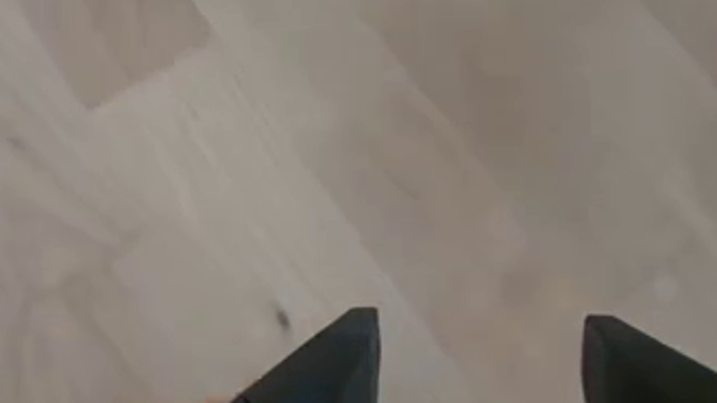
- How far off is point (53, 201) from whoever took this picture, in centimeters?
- Approximately 22.4 centimeters
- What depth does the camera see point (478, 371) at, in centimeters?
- Approximately 21.4 centimeters
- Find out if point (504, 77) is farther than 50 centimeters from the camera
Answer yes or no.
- No
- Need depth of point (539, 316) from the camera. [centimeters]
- Approximately 22.0 centimeters
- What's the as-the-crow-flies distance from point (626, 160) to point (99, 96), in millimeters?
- Approximately 177 millimeters
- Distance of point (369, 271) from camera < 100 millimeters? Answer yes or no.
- No
